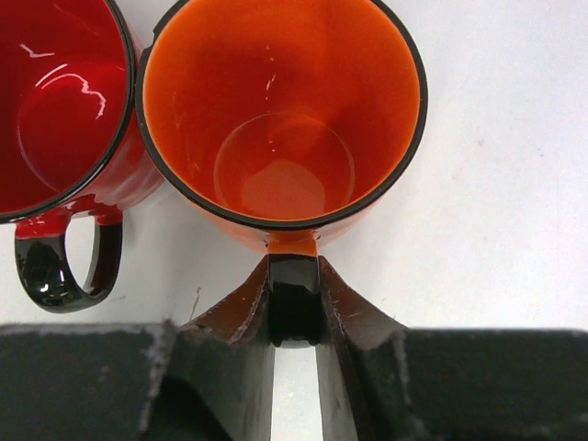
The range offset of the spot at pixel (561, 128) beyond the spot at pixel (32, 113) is 41 mm.
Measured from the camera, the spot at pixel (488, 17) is 206 mm away.
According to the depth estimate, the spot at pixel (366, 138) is 149 mm from the camera.
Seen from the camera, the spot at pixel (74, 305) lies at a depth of 127 mm.
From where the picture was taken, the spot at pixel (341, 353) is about 63 mm away.
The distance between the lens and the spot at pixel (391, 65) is 117 mm.
